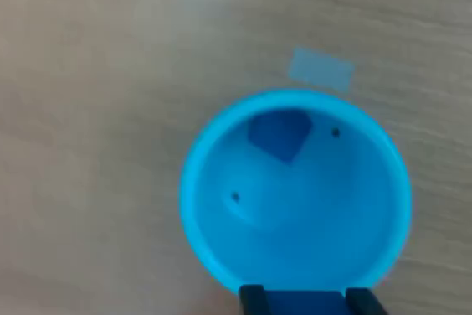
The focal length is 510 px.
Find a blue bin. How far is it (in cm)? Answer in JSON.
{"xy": [296, 203], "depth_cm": 29.3}
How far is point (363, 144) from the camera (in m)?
0.249
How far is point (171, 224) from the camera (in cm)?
31.3
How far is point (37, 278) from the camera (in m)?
0.331
